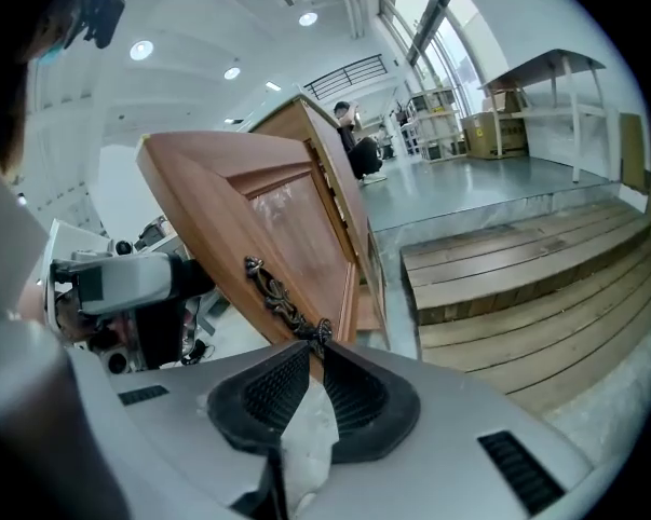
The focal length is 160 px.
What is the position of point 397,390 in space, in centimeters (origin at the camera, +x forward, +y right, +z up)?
(5.2, 3.0, -5.2)

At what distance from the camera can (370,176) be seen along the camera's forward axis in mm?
1859

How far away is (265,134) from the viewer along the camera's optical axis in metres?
0.239

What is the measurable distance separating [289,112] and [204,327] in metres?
1.401

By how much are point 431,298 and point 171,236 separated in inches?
61.50

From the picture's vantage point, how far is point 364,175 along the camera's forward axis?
190.3 cm

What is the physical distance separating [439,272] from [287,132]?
596mm

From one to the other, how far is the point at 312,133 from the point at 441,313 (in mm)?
562

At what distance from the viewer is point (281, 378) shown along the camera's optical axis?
7.6 centimetres

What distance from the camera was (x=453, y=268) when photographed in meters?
0.487

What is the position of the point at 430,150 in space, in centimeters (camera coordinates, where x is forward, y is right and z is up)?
(165.8, 135.4, 139.6)

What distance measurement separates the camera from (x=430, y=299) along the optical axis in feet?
1.454

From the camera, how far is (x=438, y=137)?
1510 mm

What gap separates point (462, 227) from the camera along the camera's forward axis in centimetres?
59.1
